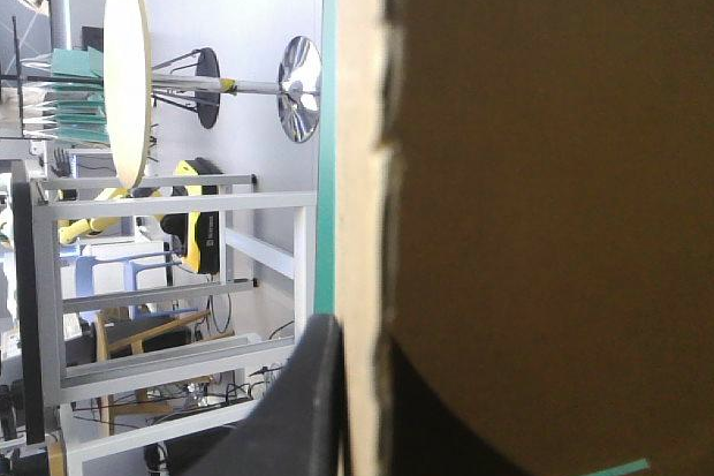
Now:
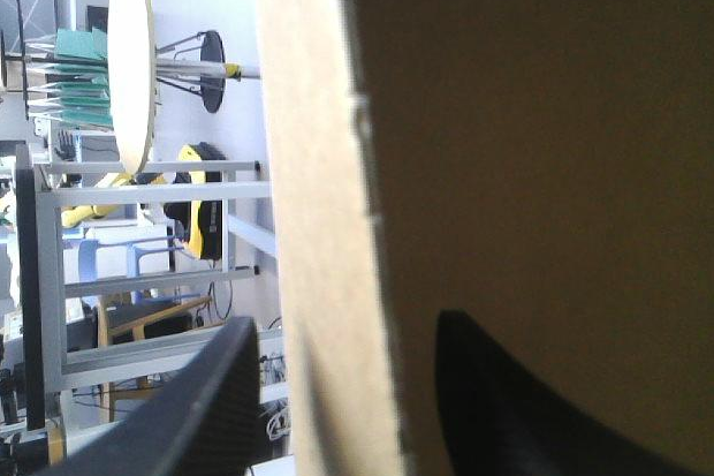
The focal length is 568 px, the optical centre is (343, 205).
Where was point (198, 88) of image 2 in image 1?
[194, 104]
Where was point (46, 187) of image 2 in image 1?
[42, 200]
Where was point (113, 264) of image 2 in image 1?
[110, 280]
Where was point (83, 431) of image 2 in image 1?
[83, 445]
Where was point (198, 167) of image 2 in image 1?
[195, 181]
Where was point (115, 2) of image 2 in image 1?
[110, 19]
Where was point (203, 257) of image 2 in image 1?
[200, 271]
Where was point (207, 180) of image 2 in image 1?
[204, 193]
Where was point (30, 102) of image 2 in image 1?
[26, 120]
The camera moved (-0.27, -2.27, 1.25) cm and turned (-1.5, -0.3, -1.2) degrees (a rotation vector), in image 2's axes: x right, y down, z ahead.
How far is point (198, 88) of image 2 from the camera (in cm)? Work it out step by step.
Match in image 1: (194, 104)
Lens distortion: small
With the camera's turn undone = (194, 104) rotated by (1.5, 0.3, 1.2) degrees = (199, 86)
Shift in y = 86 - 88 = -2 px, too small to triangulate
Depth ~ 367.0 cm
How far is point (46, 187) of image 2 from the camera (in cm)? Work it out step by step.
Match in image 1: (42, 200)
Lens distortion: small
With the camera's turn undone = (42, 200) rotated by (1.5, 0.3, 1.2) degrees = (46, 179)
Shift in y = 179 - 187 = -8 px, too small to triangulate
Depth ~ 170.7 cm
